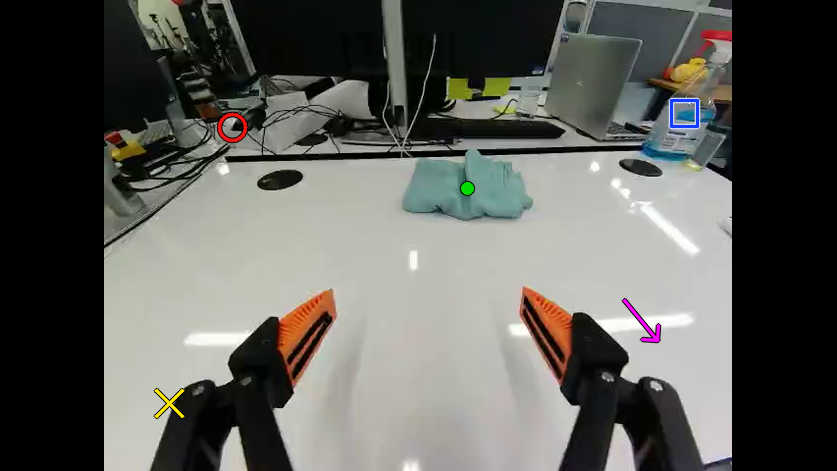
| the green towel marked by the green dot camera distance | 43.6 cm |
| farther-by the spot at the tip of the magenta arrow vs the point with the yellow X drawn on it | 5.0 cm |
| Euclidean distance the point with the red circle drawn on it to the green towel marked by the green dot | 63.9 cm |
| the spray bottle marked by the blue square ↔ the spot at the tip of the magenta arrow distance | 60.5 cm |
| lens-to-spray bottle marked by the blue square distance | 51.7 cm |
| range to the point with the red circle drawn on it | 60.1 cm |
